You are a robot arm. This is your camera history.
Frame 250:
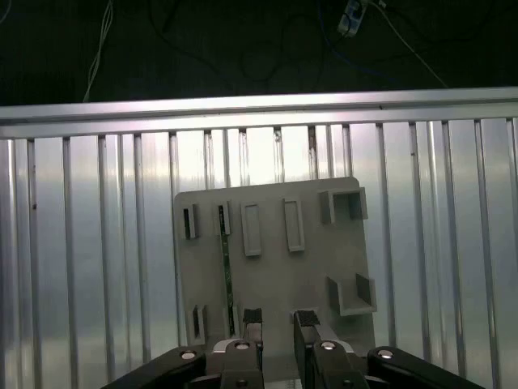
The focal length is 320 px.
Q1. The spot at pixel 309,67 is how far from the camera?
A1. 1193 mm.

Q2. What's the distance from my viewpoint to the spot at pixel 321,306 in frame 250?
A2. 354 mm.

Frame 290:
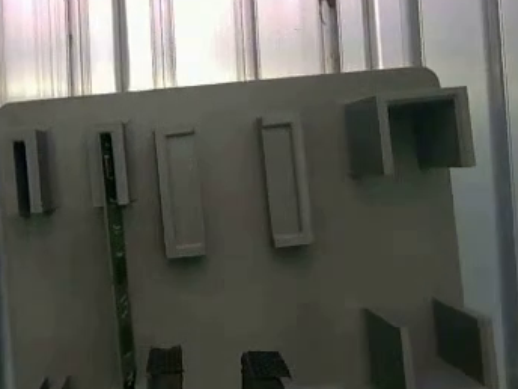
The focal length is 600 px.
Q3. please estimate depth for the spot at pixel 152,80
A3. 273 mm.

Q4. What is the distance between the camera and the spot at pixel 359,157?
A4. 270 mm.

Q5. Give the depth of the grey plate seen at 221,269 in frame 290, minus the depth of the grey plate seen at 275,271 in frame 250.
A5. -80 mm.

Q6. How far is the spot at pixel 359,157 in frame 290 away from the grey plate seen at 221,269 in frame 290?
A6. 78 mm.

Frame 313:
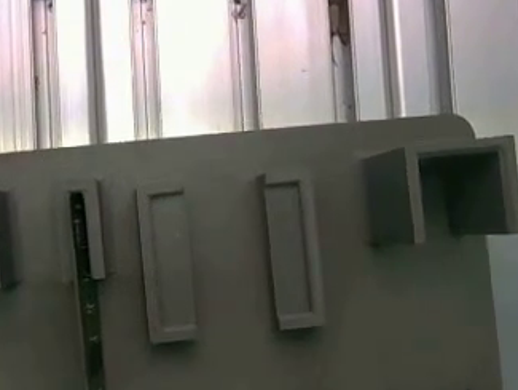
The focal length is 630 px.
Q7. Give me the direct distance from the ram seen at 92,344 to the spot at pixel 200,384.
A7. 43 mm.

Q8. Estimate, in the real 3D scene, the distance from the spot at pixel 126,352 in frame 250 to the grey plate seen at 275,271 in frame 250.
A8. 188 mm.

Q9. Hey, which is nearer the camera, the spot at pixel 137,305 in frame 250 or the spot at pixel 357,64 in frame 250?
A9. The spot at pixel 137,305 in frame 250.

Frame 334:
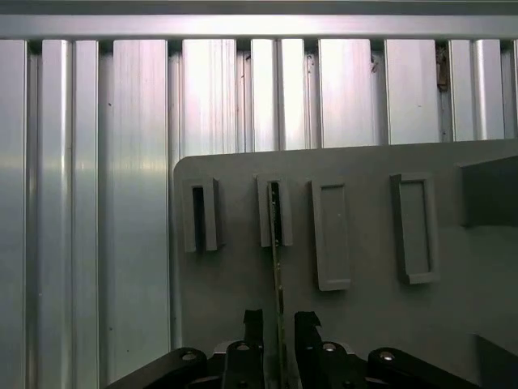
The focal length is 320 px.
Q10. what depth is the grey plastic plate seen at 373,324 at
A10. 174 mm.

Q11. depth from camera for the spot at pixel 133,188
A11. 182 mm.

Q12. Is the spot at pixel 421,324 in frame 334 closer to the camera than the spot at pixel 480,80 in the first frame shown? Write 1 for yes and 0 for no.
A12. 1

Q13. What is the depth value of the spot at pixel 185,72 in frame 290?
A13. 275 mm.

